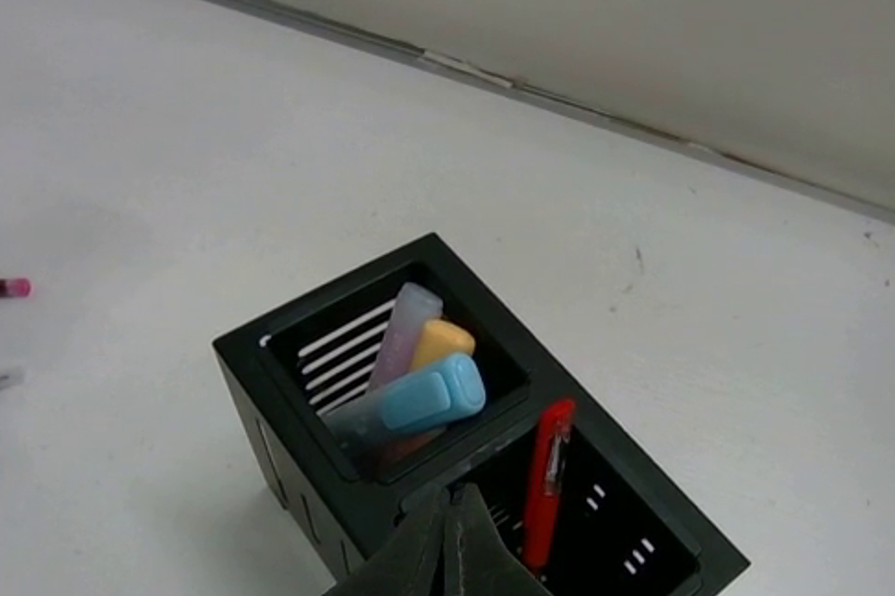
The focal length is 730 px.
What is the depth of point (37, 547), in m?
0.363
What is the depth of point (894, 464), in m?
0.428
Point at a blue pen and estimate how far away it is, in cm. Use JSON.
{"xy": [441, 393], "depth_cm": 26.2}
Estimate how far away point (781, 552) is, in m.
0.393
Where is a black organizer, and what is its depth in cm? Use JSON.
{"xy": [637, 558], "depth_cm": 28.0}
